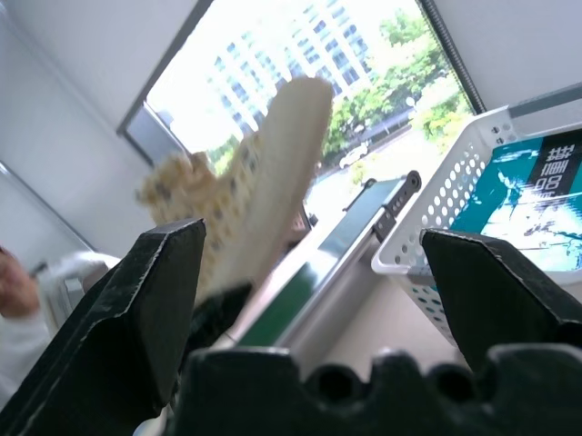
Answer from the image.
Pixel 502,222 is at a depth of 34 cm.
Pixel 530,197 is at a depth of 34 cm.
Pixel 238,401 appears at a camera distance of 4 cm.
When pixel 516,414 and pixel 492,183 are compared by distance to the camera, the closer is pixel 516,414.
